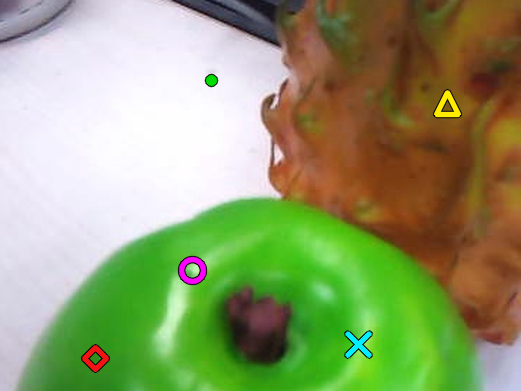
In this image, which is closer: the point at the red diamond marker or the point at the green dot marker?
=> the point at the red diamond marker
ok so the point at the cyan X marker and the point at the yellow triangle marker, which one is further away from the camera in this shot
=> the point at the yellow triangle marker
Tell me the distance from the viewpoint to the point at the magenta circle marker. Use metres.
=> 0.089 m
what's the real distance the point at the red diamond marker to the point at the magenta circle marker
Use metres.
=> 0.017 m
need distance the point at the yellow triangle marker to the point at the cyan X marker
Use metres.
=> 0.043 m
